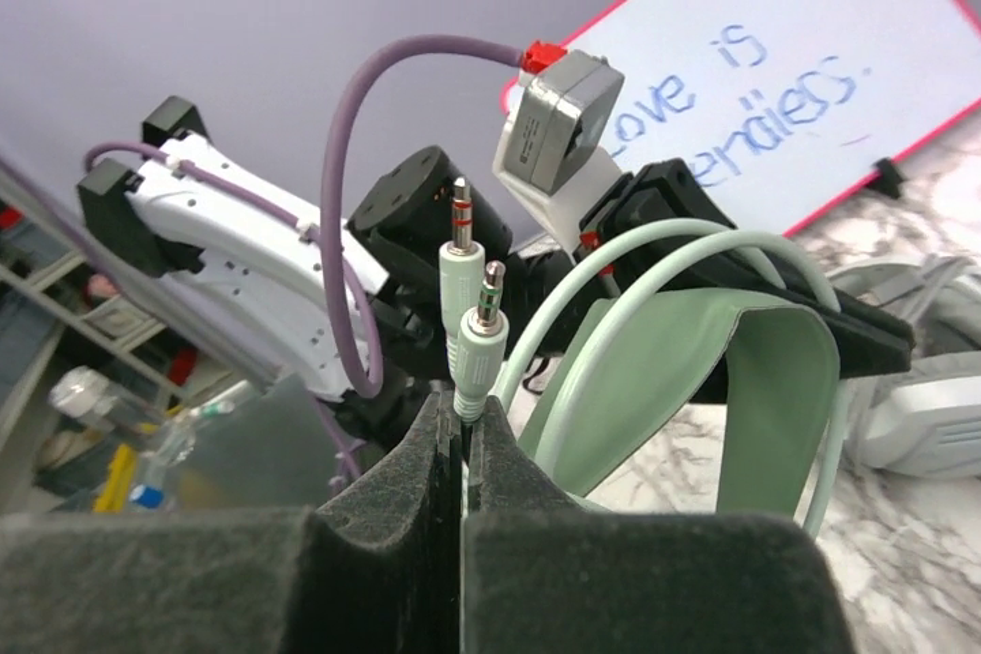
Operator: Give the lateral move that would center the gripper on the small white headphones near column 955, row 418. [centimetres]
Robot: Just about 29.4 cm right.
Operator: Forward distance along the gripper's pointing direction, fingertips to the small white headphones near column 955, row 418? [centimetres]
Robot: 10.9 cm forward.
